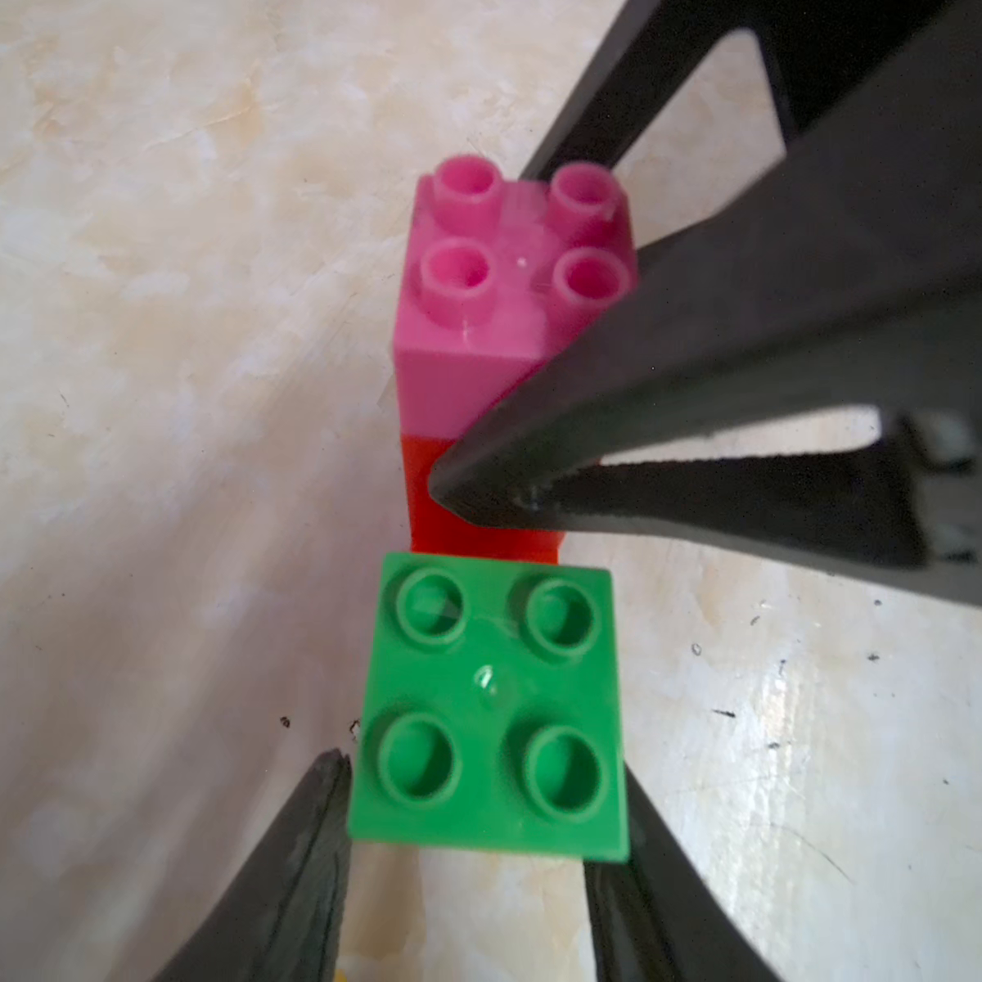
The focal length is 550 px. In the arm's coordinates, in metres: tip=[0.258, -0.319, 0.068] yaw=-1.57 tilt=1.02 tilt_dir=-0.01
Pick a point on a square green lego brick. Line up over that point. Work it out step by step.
Square green lego brick: at (492, 765)
Where the gripper would land: (458, 781)
Error right in the image ≈ 0.003 m
Error up in the image ≈ -0.001 m
Image right, in the arm's axes = (cos(yaw), sin(yaw)) = (cos(-1.57), sin(-1.57)) = (0.001, -1.000)
Image up, in the arm's axes = (-sin(yaw), cos(yaw)) = (1.000, 0.001)
Move = error right · image right + error up · image up = 0.003 · (0.001, -1.000) + (-0.001) · (1.000, 0.001) = (-0.001, -0.003) m
Target = tip + move = (0.258, -0.319) + (-0.001, -0.003) = (0.257, -0.322) m
Distance to move = √((-0.001)² + (-0.003)²) = 0.003 m
Lined up before the move (within 0.02 m)? 0.003 < 0.02, so yes
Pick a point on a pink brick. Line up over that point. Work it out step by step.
Pink brick: at (520, 263)
Where the gripper would land: (458, 781)
Error right in the image ≈ 0.006 m
Error up in the image ≈ 0.053 m
Image right, in the arm's axes = (cos(yaw), sin(yaw)) = (cos(-1.57), sin(-1.57)) = (0.001, -1.000)
Image up, in the arm's axes = (-sin(yaw), cos(yaw)) = (1.000, 0.001)
Move = error right · image right + error up · image up = 0.006 · (0.001, -1.000) + 0.053 · (1.000, 0.001) = (0.053, -0.006) m
Target = tip + move = (0.258, -0.319) + (0.053, -0.006) = (0.311, -0.325) m
Distance to move = √(0.053² + (-0.006)²) = 0.053 m
Lined up before the move (within 0.02 m)? 0.053 ≥ 0.02, so no
